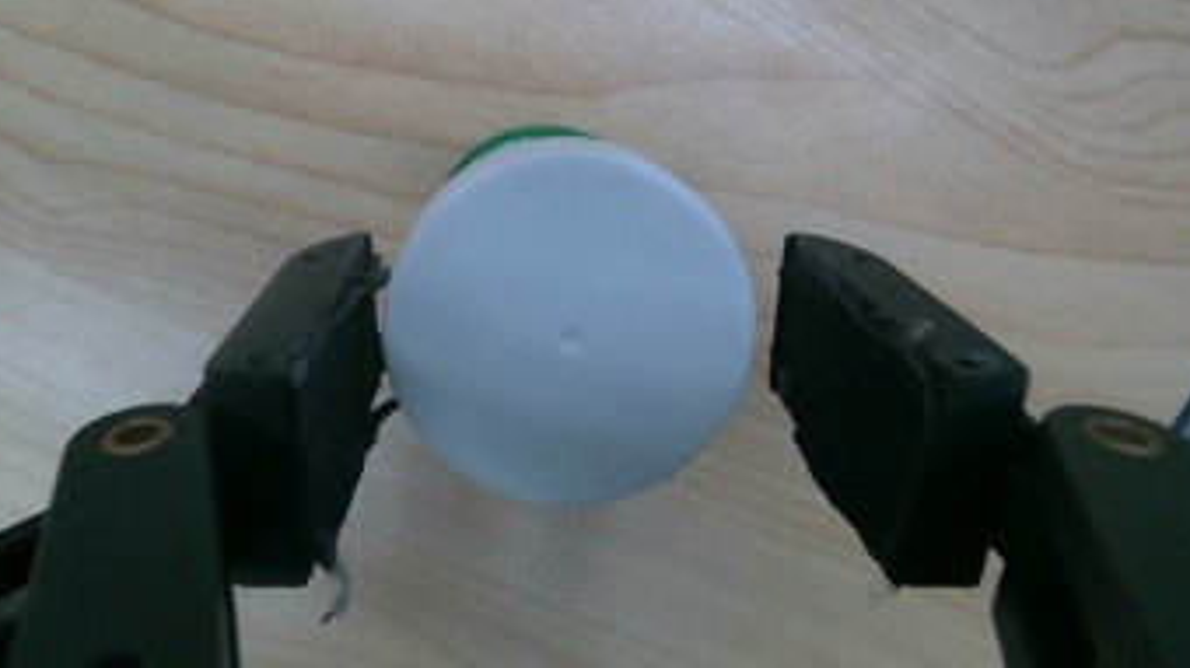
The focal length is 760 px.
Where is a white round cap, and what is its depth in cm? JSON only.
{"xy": [572, 306], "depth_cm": 8.0}
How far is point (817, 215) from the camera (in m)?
0.134
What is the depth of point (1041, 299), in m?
0.138
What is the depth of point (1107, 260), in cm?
13.7
